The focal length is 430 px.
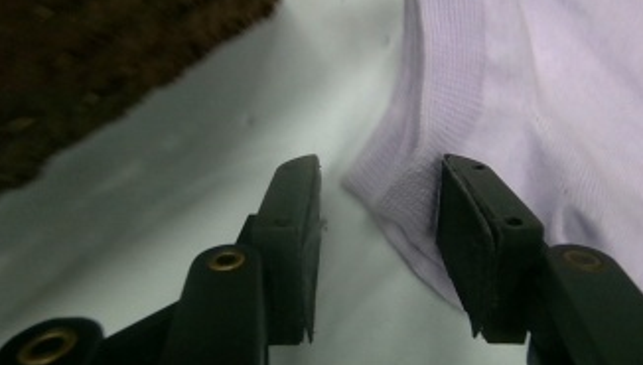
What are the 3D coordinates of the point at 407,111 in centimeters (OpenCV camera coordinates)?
(2.3, -1.9, 11.1)

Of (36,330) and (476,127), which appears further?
(476,127)

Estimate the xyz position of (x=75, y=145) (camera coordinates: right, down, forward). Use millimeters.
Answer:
(-63, -10, 112)

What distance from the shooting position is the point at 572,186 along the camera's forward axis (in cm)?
10.1

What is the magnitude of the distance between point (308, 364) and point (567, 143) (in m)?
0.08

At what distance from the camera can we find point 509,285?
64 millimetres

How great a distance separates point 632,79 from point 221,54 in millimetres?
122

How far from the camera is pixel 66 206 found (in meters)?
0.11

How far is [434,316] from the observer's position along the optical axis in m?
0.11

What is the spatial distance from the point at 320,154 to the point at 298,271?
53mm

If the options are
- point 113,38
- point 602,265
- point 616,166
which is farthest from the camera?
point 616,166

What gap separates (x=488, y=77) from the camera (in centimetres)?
10.0

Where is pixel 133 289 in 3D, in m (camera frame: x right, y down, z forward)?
(-0.045, 0.025, 0.105)

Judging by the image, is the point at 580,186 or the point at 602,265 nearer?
the point at 602,265

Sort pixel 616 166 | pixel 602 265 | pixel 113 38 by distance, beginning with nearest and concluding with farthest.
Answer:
pixel 602 265 → pixel 113 38 → pixel 616 166

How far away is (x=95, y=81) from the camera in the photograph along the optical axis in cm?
9.6

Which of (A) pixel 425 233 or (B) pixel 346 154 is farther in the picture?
(B) pixel 346 154

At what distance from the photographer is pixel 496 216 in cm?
6.9

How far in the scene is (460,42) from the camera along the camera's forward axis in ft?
0.32

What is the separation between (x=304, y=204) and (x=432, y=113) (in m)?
0.04

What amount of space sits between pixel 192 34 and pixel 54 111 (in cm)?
3.6

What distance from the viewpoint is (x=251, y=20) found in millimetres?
122

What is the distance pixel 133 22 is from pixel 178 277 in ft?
0.20
